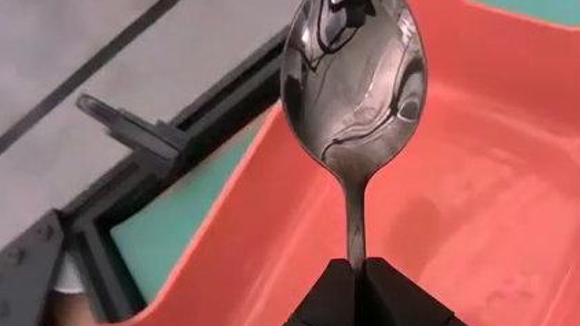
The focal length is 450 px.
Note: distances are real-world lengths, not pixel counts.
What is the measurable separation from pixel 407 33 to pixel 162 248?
174 millimetres

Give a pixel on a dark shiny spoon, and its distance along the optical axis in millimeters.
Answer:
[353,65], 117 millimeters

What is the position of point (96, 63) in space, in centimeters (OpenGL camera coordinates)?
(-67.9, 34.6, -163.7)

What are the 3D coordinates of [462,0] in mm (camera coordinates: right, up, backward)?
(62, 58, -162)

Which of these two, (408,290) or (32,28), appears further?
(32,28)

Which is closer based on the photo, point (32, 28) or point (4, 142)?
point (4, 142)

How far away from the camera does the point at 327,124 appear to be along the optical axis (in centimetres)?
11.9

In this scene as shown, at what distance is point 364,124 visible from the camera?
0.117 m

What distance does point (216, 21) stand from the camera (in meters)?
1.497

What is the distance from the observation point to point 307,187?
0.212 meters

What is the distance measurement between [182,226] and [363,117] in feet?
0.492

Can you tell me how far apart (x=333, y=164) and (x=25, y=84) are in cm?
193.3

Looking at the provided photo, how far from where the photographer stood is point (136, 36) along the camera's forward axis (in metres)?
1.615

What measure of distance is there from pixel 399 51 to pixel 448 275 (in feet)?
0.352

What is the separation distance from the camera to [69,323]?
0.237m

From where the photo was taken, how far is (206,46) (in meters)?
1.468

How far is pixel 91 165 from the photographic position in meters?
1.456

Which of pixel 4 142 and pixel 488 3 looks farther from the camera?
pixel 4 142
